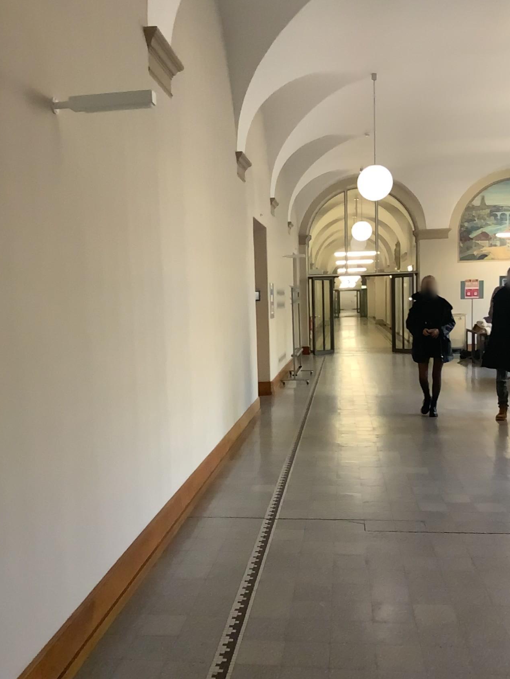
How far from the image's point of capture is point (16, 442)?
2345mm

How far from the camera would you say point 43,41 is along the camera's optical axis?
8.60 feet

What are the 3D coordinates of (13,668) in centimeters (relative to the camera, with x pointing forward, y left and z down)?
(230, 86, 118)

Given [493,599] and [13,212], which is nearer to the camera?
[13,212]

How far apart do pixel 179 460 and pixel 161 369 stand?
88 centimetres

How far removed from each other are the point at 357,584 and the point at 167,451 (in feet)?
5.30

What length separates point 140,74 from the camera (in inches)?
151

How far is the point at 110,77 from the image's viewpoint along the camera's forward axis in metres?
3.38

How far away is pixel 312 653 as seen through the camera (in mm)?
2765

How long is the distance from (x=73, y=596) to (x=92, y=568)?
0.22m

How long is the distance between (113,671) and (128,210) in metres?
2.30

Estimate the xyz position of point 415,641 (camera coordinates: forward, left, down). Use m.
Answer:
(2.83, -0.71, 1.34)

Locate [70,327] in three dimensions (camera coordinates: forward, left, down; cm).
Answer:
(283, 81, -5)

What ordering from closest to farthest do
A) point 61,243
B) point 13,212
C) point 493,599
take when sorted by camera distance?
point 13,212, point 61,243, point 493,599

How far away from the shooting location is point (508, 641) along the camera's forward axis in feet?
9.22

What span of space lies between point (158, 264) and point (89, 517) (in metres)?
1.81

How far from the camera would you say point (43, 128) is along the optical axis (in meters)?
2.62

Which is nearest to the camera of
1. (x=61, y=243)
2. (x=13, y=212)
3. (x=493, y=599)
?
(x=13, y=212)

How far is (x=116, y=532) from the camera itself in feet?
11.0

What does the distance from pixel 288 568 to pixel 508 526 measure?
5.05ft

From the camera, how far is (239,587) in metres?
3.43
